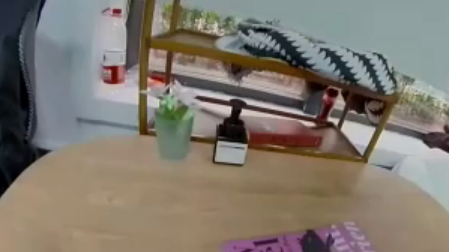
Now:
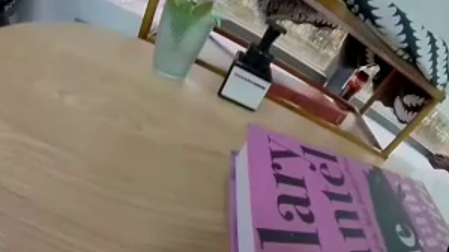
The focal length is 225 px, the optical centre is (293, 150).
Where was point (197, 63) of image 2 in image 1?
[191, 141]
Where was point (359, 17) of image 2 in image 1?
[299, 68]
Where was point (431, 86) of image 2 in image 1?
[381, 94]
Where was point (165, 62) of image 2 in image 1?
[169, 152]
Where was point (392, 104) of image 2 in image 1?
[363, 109]
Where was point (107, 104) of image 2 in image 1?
[142, 197]
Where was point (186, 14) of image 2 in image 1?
[172, 119]
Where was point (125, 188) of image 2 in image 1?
[174, 247]
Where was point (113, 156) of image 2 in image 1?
[160, 231]
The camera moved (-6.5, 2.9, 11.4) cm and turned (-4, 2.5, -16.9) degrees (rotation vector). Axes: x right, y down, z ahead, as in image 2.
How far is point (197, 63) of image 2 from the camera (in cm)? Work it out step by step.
Match in image 1: (191, 141)
Lens distortion: too large to triangulate
Estimated depth ~ 38.2 cm
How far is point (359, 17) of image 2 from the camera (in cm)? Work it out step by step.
Match in image 1: (299, 68)
Lens distortion: too large to triangulate
Estimated depth ~ 36.2 cm
